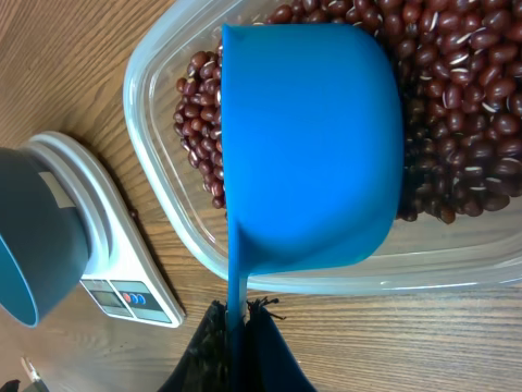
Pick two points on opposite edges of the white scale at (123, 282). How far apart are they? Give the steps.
True size ≈ 21.4 cm
Edge pixels: (43, 133), (145, 322)
Size in the image = √((145 − 43)² + (322 − 133)²) = 215 px
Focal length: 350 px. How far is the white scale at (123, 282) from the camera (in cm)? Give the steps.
Distance = focal length × true size / size in the image = 350 × 21.4 / 215 = 34.8 cm
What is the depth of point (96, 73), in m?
0.275
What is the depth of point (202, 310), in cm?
33.1
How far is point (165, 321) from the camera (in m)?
0.350
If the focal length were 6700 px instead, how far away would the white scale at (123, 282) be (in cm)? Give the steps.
Distance = focal length × true size / size in the image = 6700 × 21.4 / 215 = 666.9 cm
